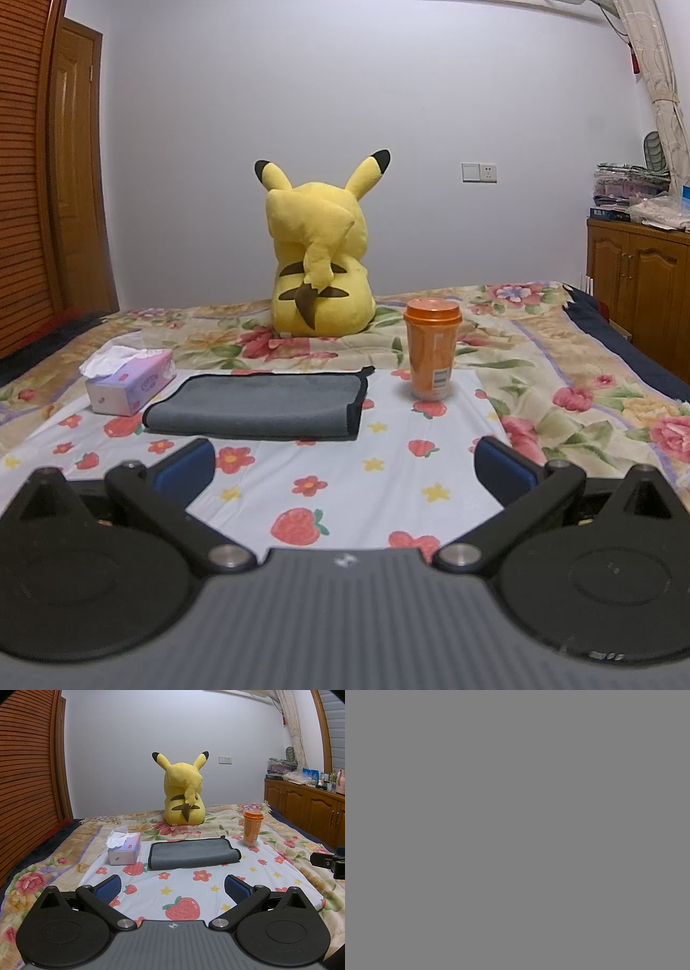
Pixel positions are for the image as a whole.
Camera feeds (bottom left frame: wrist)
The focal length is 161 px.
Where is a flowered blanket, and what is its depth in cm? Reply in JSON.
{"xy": [302, 845], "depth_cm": 59.6}
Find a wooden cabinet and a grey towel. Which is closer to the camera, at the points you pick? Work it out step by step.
Wooden cabinet: at (306, 810), depth ≈ 113.9 cm
Grey towel: at (192, 853), depth ≈ 53.1 cm
Comparison: 53.1 < 113.9
Closer to the camera: grey towel
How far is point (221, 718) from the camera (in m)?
1.477
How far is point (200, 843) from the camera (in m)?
0.621
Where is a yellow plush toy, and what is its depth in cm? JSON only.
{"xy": [183, 793], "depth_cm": 84.0}
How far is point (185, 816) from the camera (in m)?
0.838
